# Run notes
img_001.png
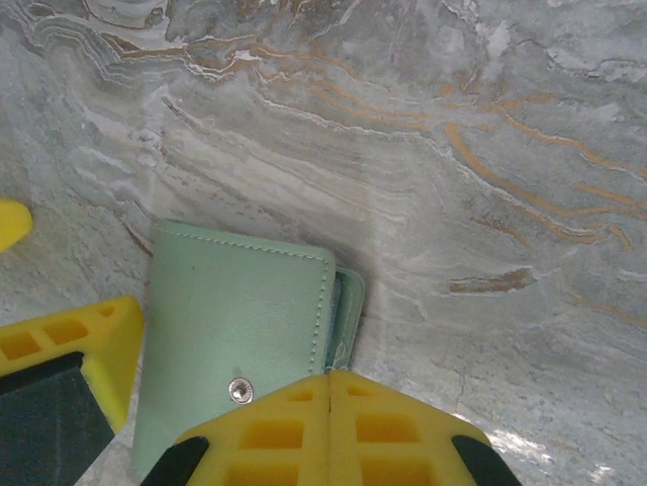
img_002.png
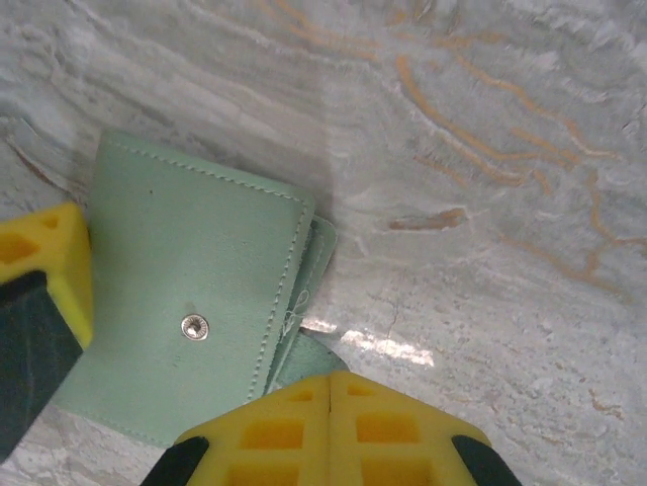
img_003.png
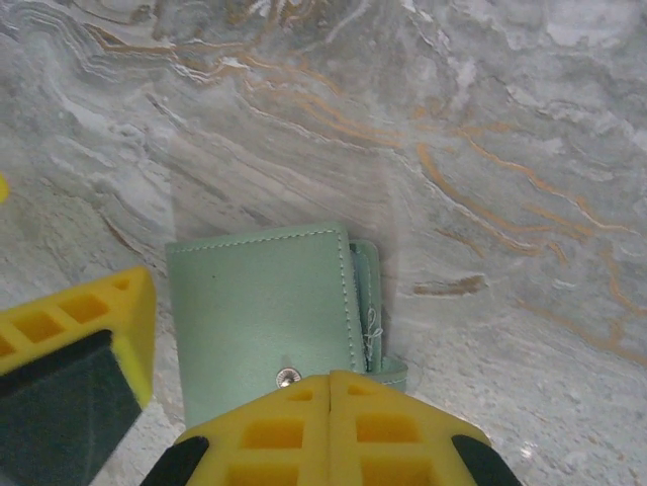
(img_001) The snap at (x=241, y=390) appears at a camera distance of 0.12 m.
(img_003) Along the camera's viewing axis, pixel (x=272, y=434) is 0.07 m out.
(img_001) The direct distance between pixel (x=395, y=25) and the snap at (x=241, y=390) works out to 0.12 m.
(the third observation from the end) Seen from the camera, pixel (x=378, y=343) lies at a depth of 0.13 m.
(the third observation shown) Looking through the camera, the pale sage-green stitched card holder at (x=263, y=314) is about 0.14 m away.
